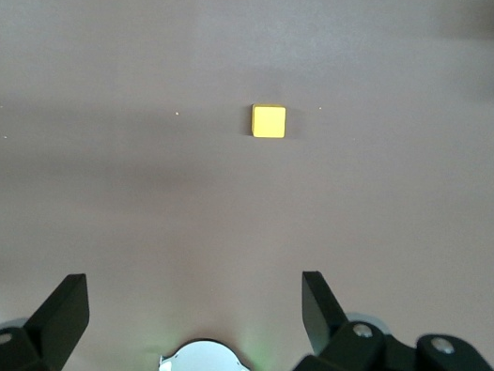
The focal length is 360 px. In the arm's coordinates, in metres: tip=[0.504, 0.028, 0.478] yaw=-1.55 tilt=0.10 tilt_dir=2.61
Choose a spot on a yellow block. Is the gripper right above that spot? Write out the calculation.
Yellow block: at (268, 116)
Going straight down, the gripper lands at: (224, 126)
Offset right in the picture ≈ 0.070 m
Offset up in the picture ≈ 0.023 m
Picture right, in the arm's axes = (cos(yaw), sin(yaw)) = (cos(-1.55), sin(-1.55)) = (0.021, -1.000)
Picture up, in the arm's axes = (-sin(yaw), cos(yaw)) = (1.000, 0.021)
Move = offset right * picture right + offset up * picture up = 0.070 * (0.021, -1.000) + 0.023 * (1.000, 0.021) = (0.024, -0.070) m
Target = tip + move = (0.504, 0.028) + (0.024, -0.070) = (0.528, -0.042) m
Length of the move = sqrt(0.024^2 + (-0.070)^2) = 0.074 m
Lined up (within 0.02 m)? 0.074 >= 0.02, so no
